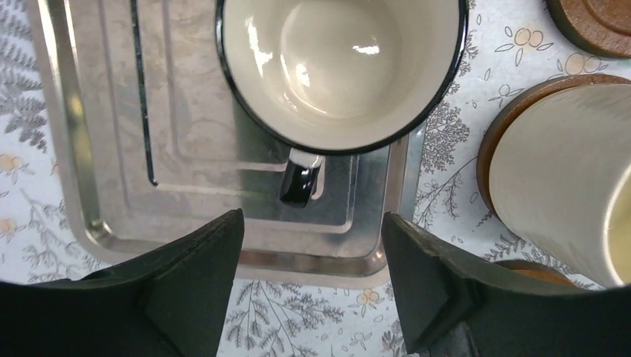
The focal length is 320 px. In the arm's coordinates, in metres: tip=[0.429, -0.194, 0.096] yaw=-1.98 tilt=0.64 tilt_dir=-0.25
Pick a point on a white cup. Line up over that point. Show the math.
White cup: at (559, 174)
Spot straight below the gripper: (326, 180)
Offset right in the picture ≈ 0.112 m
Offset up in the picture ≈ 0.023 m
Picture right, in the arm's axes = (cos(yaw), sin(yaw)) = (cos(-1.98), sin(-1.98)) = (-0.398, -0.917)
Picture up, in the arm's axes = (-sin(yaw), cos(yaw)) = (0.917, -0.398)
Move = offset right × picture right + offset up × picture up = 0.112 × (-0.398, -0.917) + 0.023 × (0.917, -0.398) = (-0.023, -0.112) m
Goal = tip + move = (0.429, -0.194) + (-0.023, -0.112) = (0.406, -0.306) m
Length of the move = √((-0.023)² + (-0.112)²) = 0.114 m
Already lined up (within 0.02 m)? 0.114 ≥ 0.02, so no
